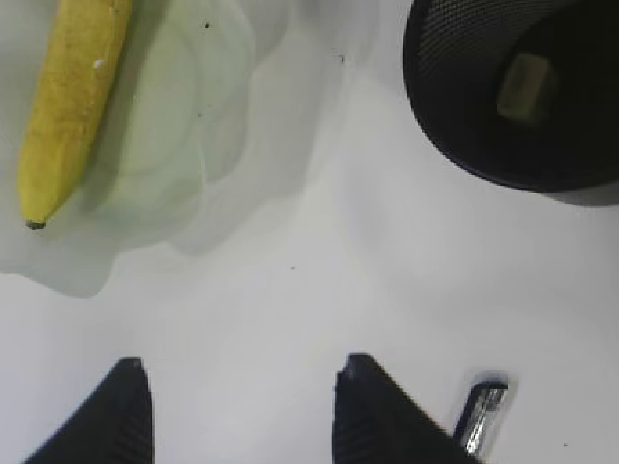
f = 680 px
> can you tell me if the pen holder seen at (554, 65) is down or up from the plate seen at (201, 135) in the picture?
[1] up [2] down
[1] up
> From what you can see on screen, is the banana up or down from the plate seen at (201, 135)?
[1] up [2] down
[1] up
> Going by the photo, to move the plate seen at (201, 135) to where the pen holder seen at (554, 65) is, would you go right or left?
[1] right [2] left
[1] right
